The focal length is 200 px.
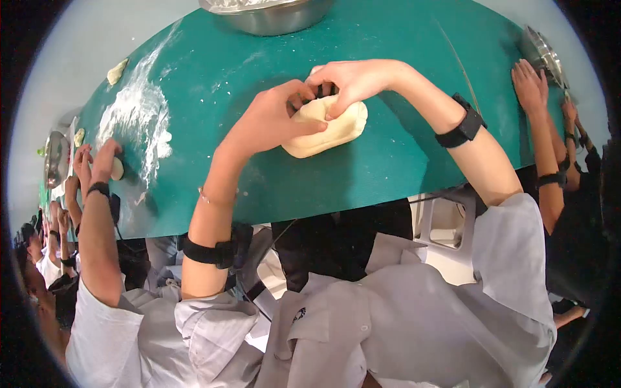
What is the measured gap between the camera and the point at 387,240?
16.08 inches

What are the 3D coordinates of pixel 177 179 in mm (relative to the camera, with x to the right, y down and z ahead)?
(-258, -19, 318)

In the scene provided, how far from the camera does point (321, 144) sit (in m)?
0.25

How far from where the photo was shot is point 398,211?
470 millimetres

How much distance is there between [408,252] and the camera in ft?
1.26

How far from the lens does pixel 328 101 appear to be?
0.836 ft

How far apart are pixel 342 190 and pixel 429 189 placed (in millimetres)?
159

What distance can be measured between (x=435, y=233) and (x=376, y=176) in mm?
869

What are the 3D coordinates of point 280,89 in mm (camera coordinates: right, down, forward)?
(-40, -126, 228)

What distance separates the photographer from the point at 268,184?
304mm

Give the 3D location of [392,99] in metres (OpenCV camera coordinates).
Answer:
(0.138, -0.156, 0.301)

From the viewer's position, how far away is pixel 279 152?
0.997ft

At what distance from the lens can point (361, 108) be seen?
256 mm

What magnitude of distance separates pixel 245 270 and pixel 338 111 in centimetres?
61.4

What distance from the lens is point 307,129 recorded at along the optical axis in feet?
0.80
